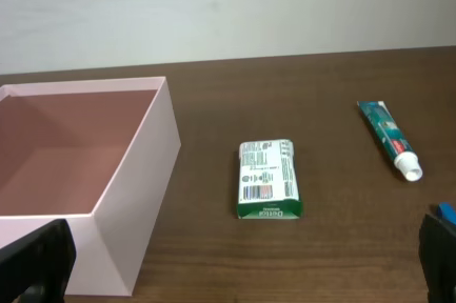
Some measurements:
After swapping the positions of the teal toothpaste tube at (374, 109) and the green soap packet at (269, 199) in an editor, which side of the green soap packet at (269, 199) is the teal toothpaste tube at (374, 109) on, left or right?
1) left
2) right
1)
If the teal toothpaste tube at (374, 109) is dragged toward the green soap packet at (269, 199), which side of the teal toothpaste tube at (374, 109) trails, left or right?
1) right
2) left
1)
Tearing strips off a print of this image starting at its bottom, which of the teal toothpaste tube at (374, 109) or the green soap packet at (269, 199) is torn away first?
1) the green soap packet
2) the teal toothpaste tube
1)
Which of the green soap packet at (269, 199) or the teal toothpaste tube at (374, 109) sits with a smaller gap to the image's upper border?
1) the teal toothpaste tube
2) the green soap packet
1)
